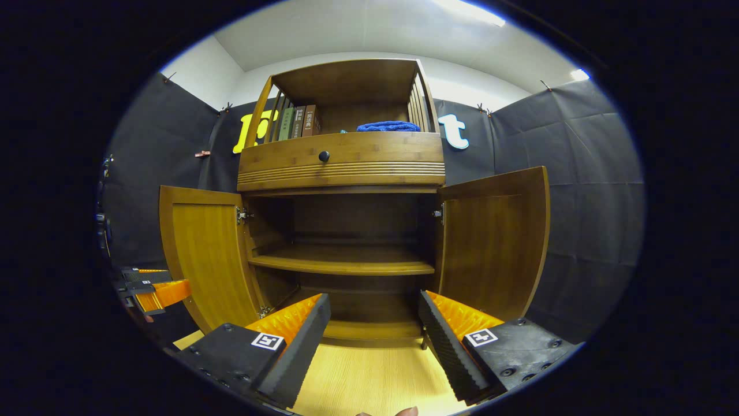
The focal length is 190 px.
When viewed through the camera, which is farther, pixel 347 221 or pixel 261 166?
pixel 347 221

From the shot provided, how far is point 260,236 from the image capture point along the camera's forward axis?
20.1 cm

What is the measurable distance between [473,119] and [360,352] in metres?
0.632

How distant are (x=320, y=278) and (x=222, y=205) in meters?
0.239

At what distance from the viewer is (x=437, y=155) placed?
0.514 feet

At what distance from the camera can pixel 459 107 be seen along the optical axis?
0.403 meters

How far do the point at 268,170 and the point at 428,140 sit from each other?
157 millimetres

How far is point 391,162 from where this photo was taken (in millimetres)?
156

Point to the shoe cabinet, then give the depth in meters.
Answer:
(347,231), 0.318 meters

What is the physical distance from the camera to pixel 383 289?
31.9cm

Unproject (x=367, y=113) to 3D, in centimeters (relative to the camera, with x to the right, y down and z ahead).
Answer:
(-0.7, -21.3, 30.5)

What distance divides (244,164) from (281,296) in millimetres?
212

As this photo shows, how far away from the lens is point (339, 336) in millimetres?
185

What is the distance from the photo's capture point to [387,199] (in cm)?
31.8

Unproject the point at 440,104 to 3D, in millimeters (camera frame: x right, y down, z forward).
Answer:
(189, -332, 398)

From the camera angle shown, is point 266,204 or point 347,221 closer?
point 266,204

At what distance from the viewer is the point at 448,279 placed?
144 millimetres

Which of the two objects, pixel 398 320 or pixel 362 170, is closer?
pixel 362 170
